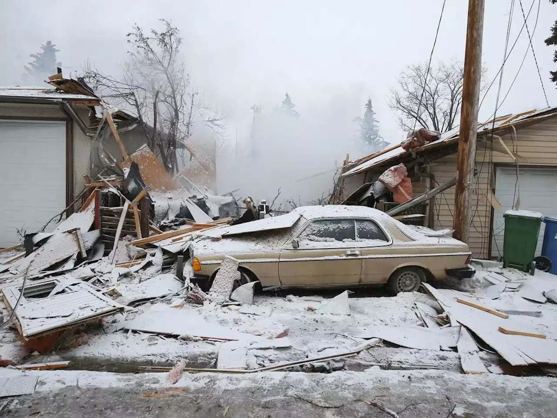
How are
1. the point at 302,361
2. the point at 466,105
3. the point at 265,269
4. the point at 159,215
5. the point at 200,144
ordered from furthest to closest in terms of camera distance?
the point at 200,144 > the point at 159,215 > the point at 466,105 > the point at 265,269 > the point at 302,361

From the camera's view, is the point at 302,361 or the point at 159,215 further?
the point at 159,215

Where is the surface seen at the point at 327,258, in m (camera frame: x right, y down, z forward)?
(0.78, 0.80, 5.76)

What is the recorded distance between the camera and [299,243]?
580cm

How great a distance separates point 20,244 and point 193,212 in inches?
172

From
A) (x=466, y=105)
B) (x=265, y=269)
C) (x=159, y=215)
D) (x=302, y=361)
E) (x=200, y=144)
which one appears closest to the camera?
(x=302, y=361)

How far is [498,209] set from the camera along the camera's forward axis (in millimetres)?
9023

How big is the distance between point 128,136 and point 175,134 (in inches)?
87.9

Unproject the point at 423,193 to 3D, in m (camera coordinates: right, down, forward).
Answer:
(3.59, -0.38, 8.89)

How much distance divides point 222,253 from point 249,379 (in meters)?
2.52

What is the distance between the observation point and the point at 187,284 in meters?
5.81

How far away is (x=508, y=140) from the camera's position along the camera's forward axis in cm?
881

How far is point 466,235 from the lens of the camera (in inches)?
277

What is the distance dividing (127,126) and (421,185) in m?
9.13

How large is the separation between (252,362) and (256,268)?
202 cm

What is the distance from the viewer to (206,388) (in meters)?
3.29

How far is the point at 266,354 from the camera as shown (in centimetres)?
395

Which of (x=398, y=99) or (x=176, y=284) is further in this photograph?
(x=398, y=99)

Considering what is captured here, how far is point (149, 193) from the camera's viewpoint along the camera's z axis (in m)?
9.95

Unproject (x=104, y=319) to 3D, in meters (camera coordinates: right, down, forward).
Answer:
(-2.29, 1.45, 4.73)

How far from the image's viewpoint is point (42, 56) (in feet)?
170

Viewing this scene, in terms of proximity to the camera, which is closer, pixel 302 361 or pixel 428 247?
pixel 302 361

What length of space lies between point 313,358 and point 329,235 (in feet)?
8.12
